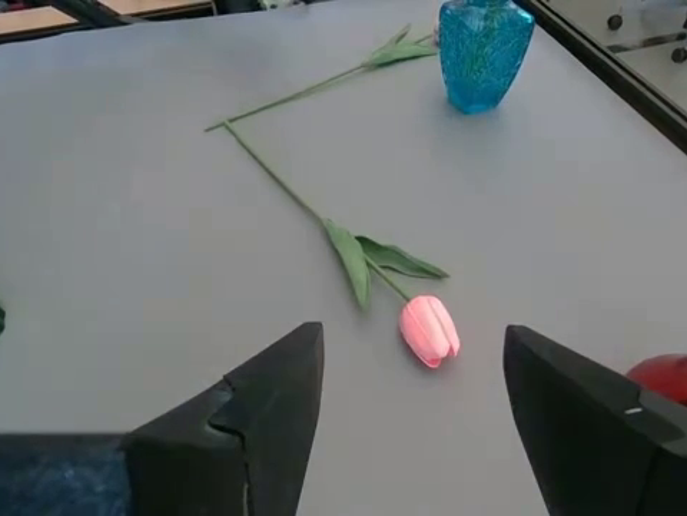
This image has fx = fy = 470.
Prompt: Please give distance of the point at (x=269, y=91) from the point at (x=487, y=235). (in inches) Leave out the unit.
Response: 11.6

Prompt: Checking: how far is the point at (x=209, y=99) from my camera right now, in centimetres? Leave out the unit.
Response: 50.8

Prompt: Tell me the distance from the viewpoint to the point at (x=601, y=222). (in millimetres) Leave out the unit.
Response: 365

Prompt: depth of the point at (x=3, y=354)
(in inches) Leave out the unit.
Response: 13.1

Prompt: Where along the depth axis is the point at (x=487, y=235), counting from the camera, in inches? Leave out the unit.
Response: 14.4

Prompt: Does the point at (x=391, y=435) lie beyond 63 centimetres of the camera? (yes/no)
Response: No

